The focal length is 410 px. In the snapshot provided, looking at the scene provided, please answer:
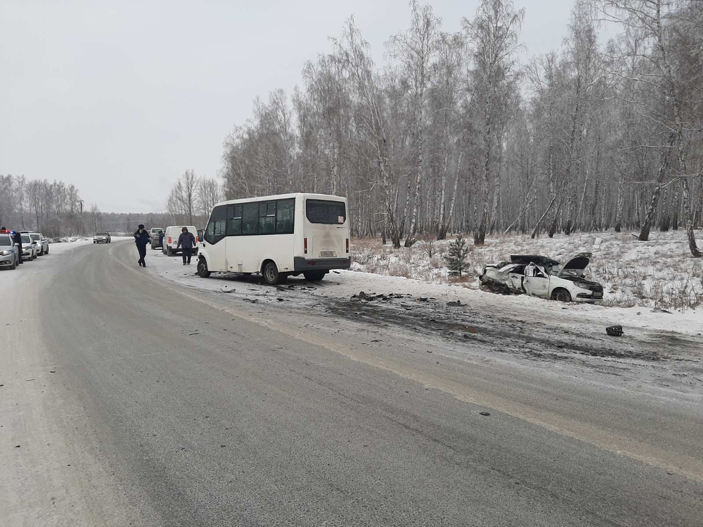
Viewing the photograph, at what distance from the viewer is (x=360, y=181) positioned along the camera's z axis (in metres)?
40.1

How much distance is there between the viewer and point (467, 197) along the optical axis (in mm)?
53219

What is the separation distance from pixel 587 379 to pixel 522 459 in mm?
2298

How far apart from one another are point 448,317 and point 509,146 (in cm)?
4551

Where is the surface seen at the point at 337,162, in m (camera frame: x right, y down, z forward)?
(-1.14, -8.25, 33.66)

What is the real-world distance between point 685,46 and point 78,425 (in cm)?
1941

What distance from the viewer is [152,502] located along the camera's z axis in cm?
251

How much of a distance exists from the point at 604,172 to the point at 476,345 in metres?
45.9

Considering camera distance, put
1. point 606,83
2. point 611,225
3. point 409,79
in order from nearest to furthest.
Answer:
1. point 606,83
2. point 409,79
3. point 611,225

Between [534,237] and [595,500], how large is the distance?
1086 inches

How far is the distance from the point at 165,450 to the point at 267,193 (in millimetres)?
40607

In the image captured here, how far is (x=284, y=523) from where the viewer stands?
2.30 m

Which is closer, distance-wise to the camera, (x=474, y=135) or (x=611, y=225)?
(x=474, y=135)

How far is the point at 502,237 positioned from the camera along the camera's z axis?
97.5ft

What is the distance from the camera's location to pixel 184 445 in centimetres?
320

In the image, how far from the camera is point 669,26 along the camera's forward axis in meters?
15.3

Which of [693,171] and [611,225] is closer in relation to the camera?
[693,171]

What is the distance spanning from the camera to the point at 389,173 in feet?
89.9

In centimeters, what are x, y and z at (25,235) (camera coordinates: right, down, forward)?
(-2080, -177, 2639)

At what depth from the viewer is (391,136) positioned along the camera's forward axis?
31.4 metres

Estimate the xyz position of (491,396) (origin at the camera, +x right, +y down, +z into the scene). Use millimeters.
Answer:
(1420, 1342, 4184)

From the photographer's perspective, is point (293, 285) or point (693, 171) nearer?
point (293, 285)

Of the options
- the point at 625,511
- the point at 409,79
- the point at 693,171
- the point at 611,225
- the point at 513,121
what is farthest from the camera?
the point at 611,225
